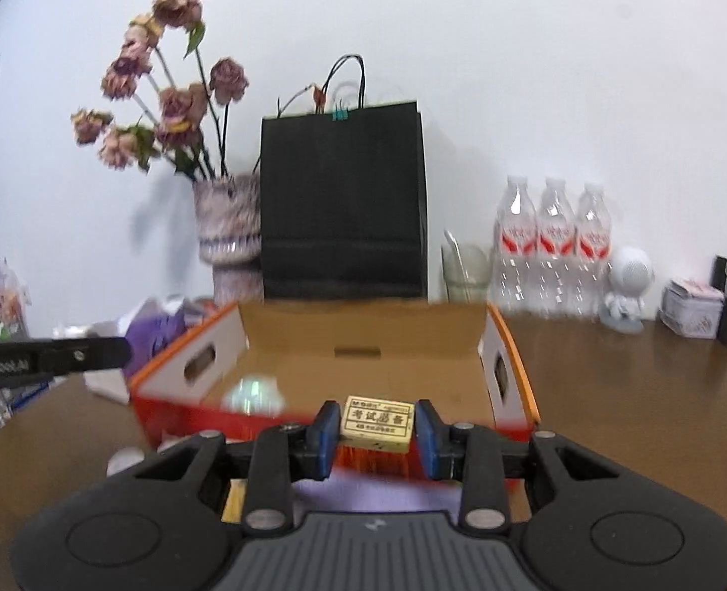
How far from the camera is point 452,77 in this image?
20.31 inches

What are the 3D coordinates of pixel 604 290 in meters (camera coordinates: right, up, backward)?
(0.389, 0.014, -0.515)

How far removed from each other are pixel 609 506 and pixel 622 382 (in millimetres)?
405

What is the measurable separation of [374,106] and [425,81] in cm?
13.4

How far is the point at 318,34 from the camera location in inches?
21.41

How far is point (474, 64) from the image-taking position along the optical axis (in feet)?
1.634

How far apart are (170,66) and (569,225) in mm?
852

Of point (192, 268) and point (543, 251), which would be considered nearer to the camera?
point (543, 251)

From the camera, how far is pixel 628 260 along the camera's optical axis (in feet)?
1.523

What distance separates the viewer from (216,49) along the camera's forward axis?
0.595 metres

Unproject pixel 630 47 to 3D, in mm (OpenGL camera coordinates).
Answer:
(439, 430, -398)

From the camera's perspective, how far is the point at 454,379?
39.4 centimetres

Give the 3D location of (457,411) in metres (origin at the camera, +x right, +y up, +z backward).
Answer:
(0.090, -0.111, -0.340)

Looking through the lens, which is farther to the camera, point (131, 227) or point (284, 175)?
point (131, 227)

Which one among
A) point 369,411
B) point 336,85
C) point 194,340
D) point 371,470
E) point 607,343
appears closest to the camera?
point 369,411

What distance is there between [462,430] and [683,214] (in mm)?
664

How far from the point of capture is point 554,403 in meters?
0.335

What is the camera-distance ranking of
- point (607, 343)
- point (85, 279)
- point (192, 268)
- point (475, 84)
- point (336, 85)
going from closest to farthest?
point (607, 343) → point (475, 84) → point (336, 85) → point (192, 268) → point (85, 279)

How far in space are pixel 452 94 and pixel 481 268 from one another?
11.37 inches

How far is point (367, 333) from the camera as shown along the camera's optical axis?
45.4 cm

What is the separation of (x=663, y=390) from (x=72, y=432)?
2.247 feet

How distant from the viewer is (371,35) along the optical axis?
1.721 ft
